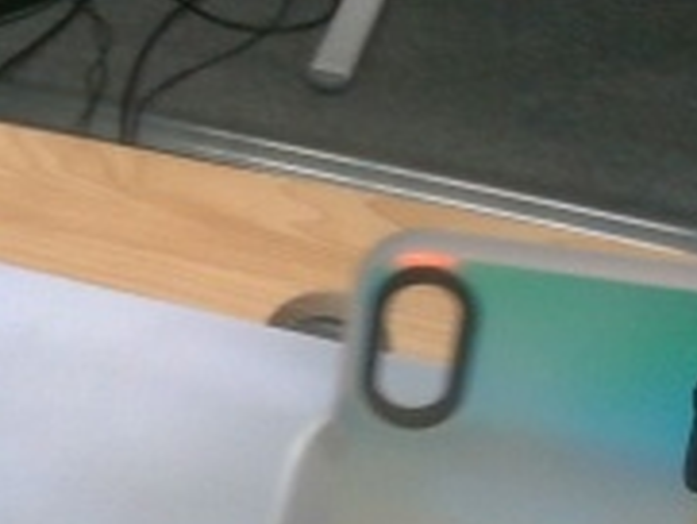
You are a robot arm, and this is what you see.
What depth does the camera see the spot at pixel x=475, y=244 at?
From the viewpoint of this photo, the spot at pixel x=475, y=244 is 15.5 cm away.
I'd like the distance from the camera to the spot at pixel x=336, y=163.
In camera coordinates, the spot at pixel x=336, y=163 has a depth of 130.0 cm.
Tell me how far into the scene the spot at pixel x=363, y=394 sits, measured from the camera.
The camera's distance to the spot at pixel x=363, y=394 comes out to 16.0 cm.
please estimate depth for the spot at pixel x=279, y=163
The camera is separated from the spot at pixel x=279, y=163 by 129.1 cm.
